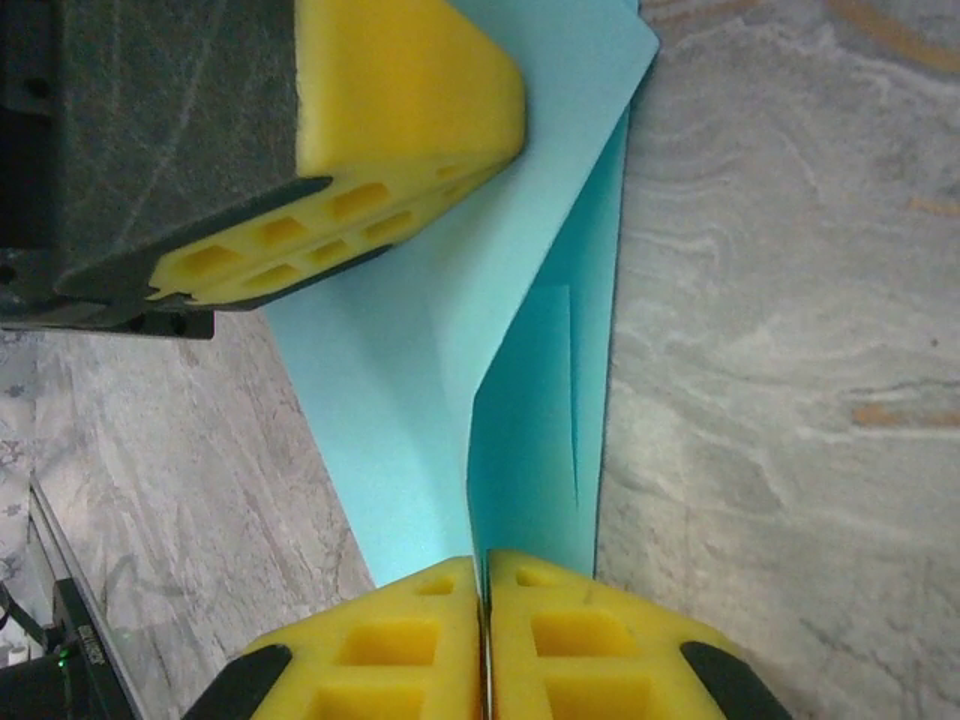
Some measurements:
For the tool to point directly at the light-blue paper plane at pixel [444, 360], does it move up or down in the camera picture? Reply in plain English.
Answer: It's up.
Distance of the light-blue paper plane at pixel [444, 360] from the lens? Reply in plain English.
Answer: Looks like 4.4 in.
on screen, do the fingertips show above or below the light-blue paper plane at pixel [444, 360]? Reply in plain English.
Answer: In the photo, the fingertips are below the light-blue paper plane at pixel [444, 360].
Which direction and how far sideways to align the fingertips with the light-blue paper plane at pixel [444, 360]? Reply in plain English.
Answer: About 0.3 in to the left, I think.
